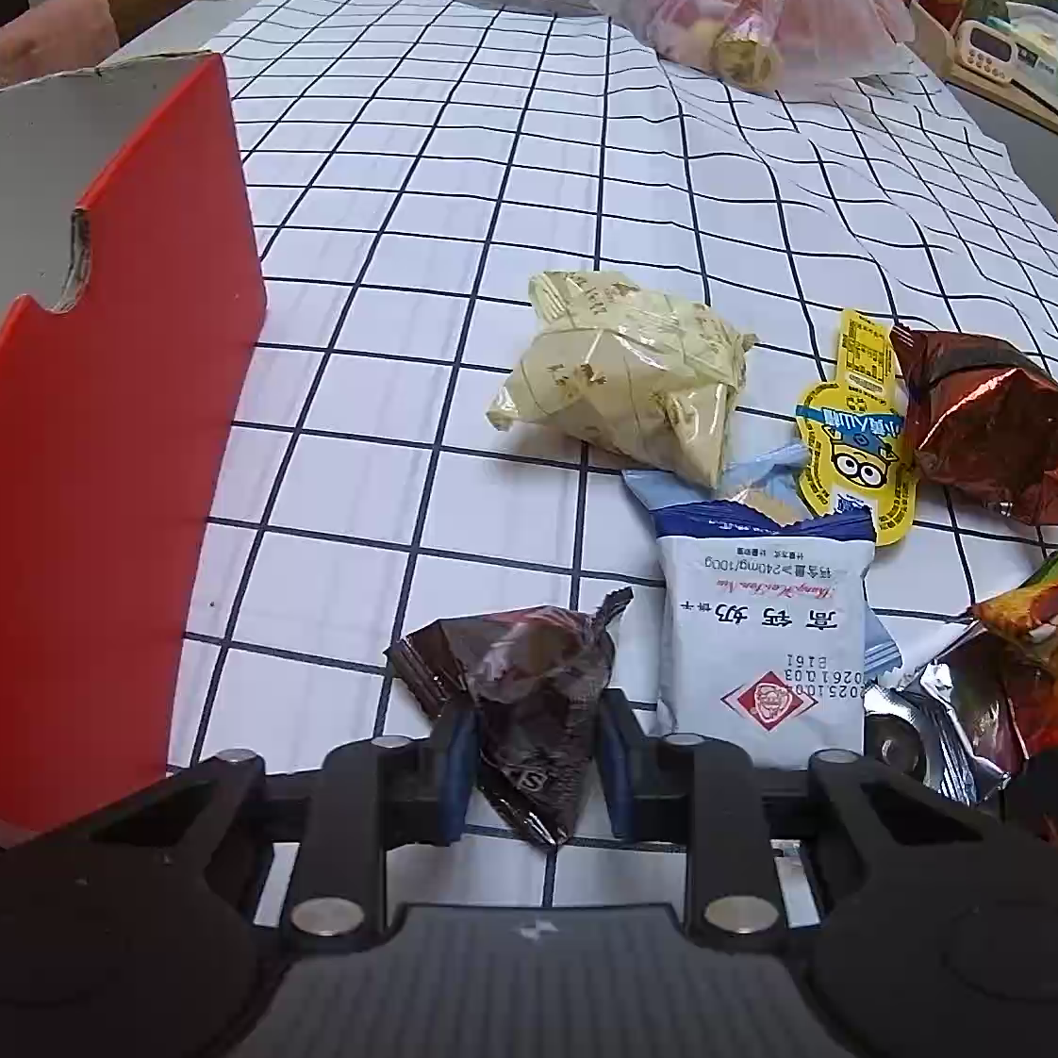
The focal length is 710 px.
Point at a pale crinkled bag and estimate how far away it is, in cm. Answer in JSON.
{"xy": [639, 372], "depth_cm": 19.1}
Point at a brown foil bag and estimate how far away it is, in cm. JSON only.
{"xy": [991, 428], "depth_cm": 20.2}
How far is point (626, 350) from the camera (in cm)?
19.1
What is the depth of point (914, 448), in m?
0.207
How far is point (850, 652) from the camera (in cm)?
16.6
